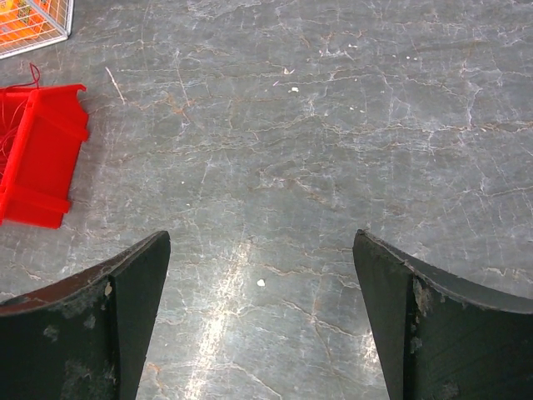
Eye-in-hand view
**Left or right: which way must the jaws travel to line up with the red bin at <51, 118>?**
left

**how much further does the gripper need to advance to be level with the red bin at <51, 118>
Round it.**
about 21 centimeters

